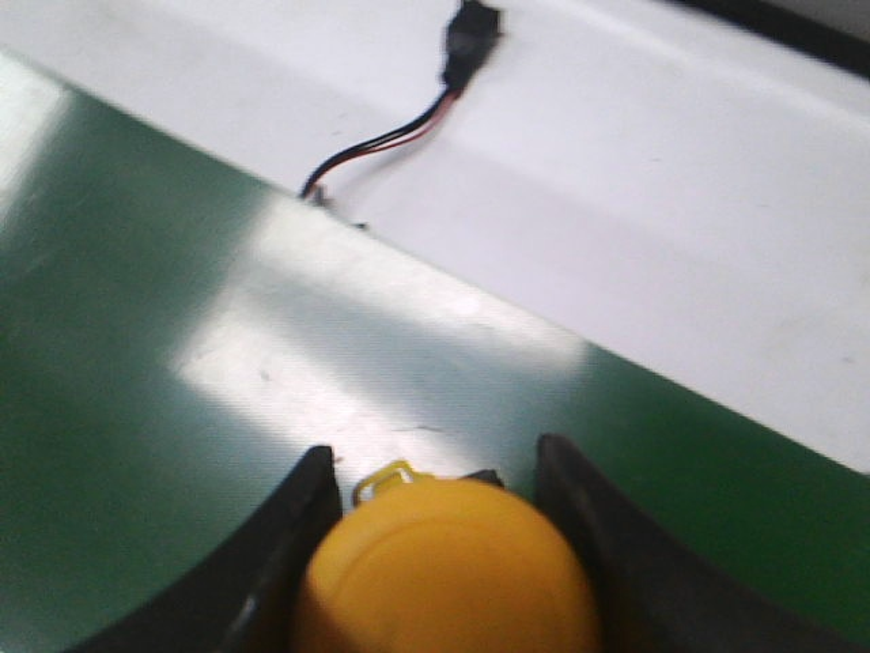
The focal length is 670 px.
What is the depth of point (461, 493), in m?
0.089
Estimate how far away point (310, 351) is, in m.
0.194
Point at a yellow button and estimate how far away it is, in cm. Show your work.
Position in the image: (439, 565)
Opposite edges: (309, 565), (579, 565)
Size in pixels = 579 - 309 = 270 px
True size ≈ 3.4 cm
Distance from the camera = focal length · true size / size in pixels = 670 · 3.4 / 270 = 8.4 cm
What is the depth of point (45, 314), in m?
0.202
